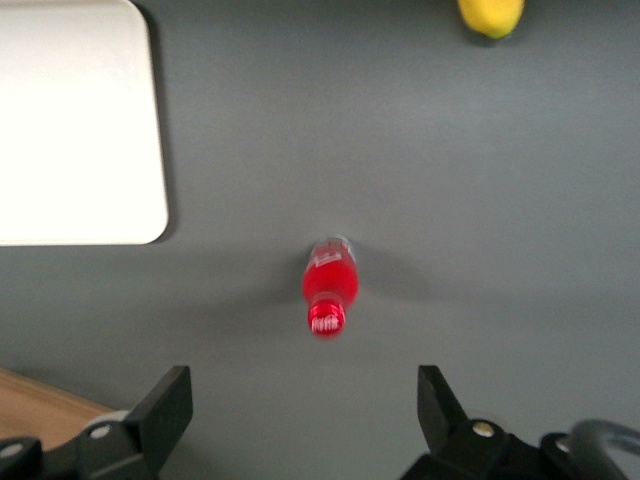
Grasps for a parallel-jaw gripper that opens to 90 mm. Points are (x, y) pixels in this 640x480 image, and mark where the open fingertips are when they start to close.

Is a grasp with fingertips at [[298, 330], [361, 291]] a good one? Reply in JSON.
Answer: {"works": true}

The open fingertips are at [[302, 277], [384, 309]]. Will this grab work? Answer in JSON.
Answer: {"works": false, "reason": "slips"}

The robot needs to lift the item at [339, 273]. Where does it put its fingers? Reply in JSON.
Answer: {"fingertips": [[302, 268], [366, 334]]}

